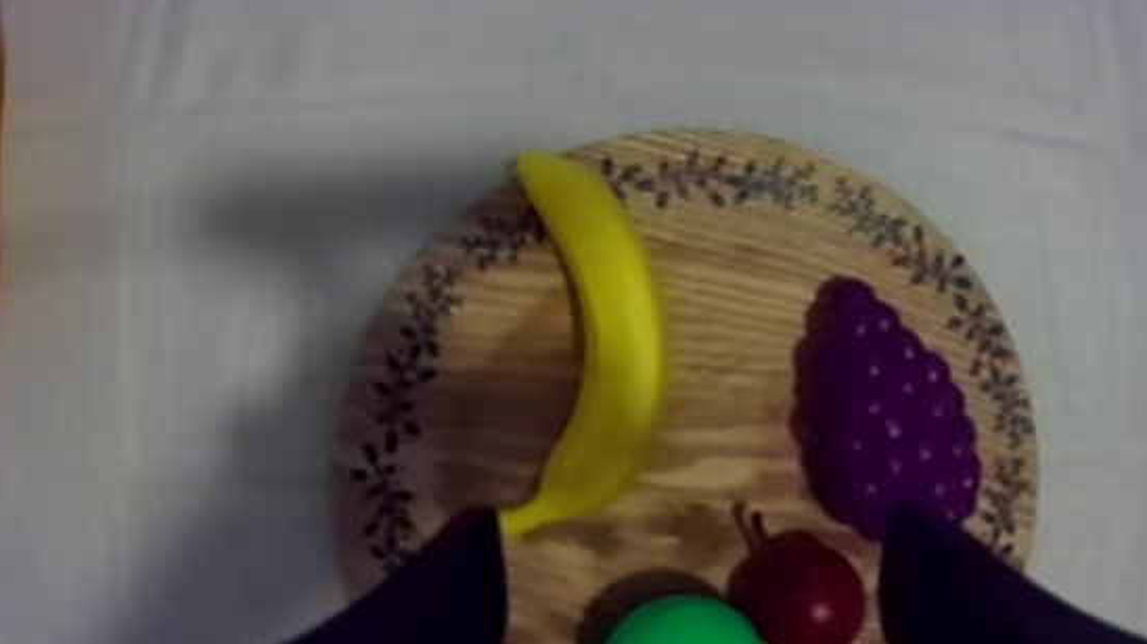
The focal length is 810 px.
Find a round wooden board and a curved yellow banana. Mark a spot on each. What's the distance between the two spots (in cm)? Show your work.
Round wooden board: at (765, 222), depth ~ 35.3 cm
Curved yellow banana: at (599, 454), depth ~ 32.4 cm
Difference in the image plane ~ 12.2 cm
Depth difference = 35.3 - 32.4 = 2.9 cm
Distance = sqrt(difference in the image plane**2 + depth difference**2) = sqrt(12.2**2 + 2.9**2) = 12.5 cm
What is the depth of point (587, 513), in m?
0.339
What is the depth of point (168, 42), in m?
0.322
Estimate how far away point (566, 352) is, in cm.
35.0
